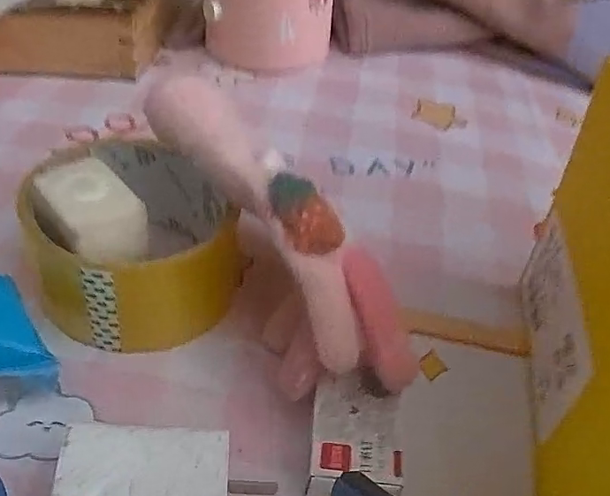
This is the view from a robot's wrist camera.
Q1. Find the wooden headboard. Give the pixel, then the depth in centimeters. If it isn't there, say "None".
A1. None

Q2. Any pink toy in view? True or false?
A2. True

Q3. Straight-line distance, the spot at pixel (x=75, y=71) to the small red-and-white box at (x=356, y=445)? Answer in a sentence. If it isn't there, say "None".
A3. The spot at pixel (x=75, y=71) and the small red-and-white box at (x=356, y=445) are 30.7 cm apart.

